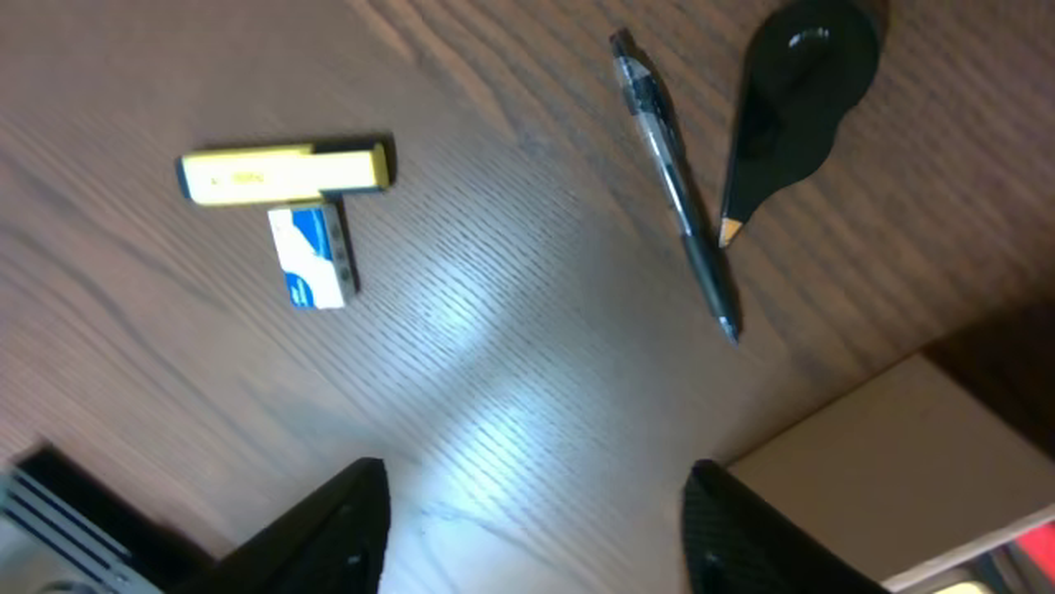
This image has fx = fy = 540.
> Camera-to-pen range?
0.221 meters.
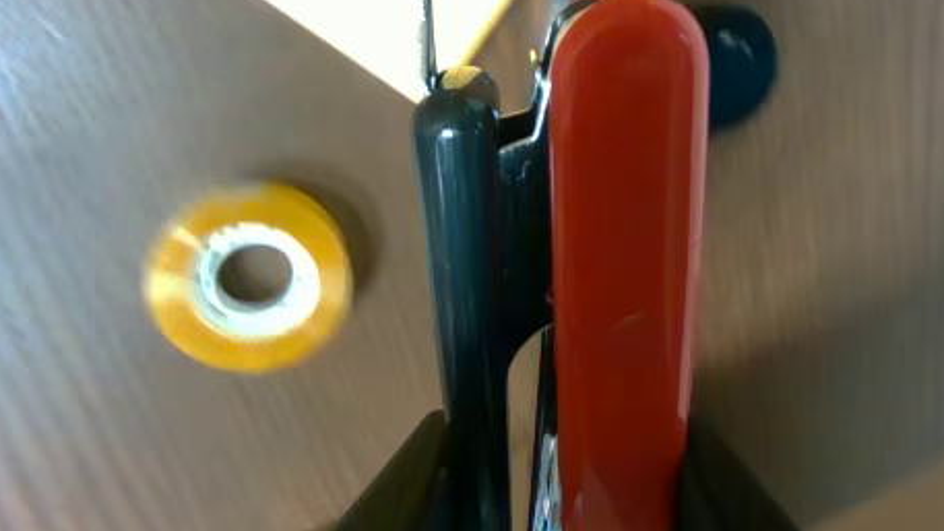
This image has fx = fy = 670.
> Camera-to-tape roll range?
0.201 meters.
